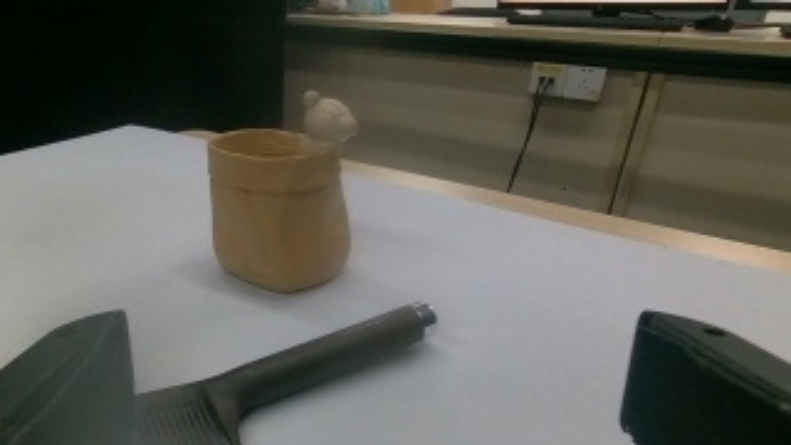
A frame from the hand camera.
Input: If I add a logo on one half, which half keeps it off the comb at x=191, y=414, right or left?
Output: Right
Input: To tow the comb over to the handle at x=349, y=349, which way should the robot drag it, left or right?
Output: Right
